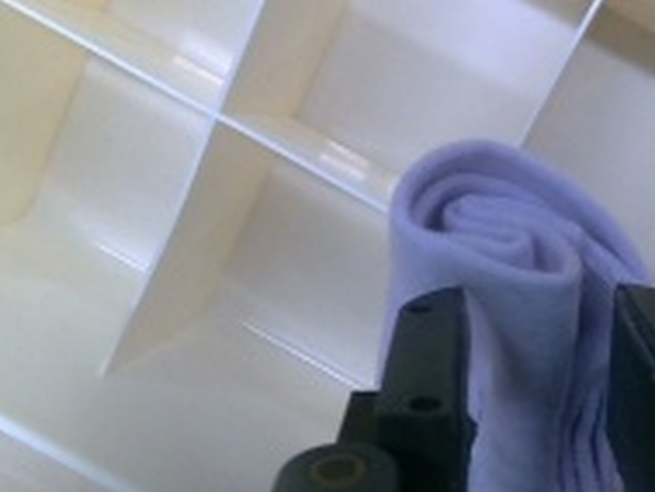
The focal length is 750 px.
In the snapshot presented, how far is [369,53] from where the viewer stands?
0.20 metres

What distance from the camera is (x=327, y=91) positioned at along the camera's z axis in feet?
0.66

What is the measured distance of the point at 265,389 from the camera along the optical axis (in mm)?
198

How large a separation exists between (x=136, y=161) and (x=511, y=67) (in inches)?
4.09

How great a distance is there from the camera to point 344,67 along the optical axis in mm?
198

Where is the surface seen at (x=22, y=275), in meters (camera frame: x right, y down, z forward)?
(-0.073, 0.008, 0.202)

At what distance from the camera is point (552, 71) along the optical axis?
184mm

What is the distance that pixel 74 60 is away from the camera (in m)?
0.21

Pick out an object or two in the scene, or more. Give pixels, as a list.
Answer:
- rolled cloth (525, 296)

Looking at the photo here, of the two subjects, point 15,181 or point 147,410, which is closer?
point 147,410

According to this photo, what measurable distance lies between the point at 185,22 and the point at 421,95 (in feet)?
0.21

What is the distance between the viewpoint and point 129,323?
0.571ft

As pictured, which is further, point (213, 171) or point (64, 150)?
point (64, 150)

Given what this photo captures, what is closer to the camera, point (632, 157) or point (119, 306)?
point (632, 157)

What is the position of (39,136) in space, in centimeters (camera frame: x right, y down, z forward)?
(-7.4, -2.8, 21.9)

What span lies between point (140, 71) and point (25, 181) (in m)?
0.07

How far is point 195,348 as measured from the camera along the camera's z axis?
20.3 centimetres

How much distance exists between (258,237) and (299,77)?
0.151 ft
